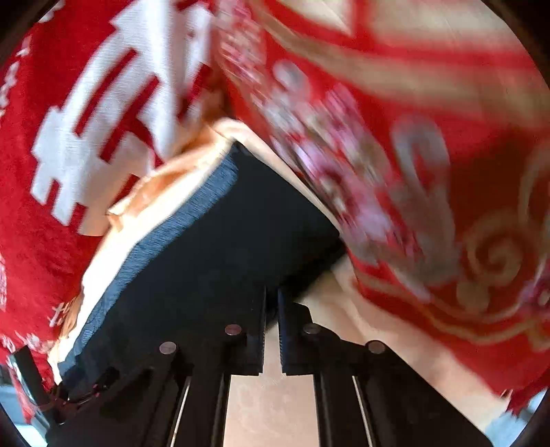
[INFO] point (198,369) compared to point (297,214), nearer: Point (198,369).
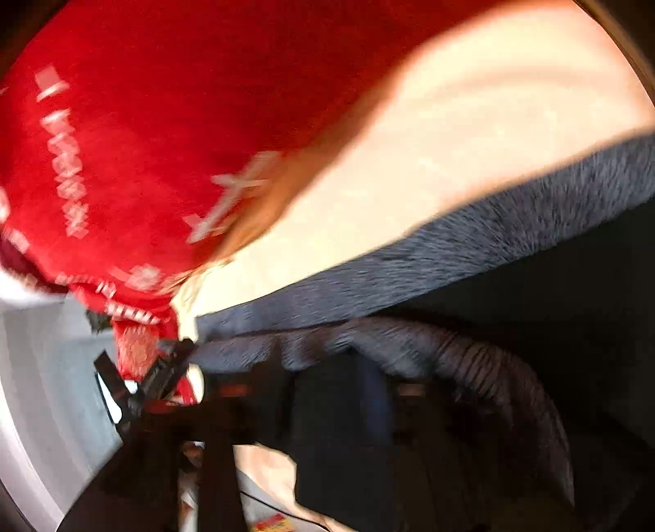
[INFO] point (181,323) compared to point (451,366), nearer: Point (451,366).
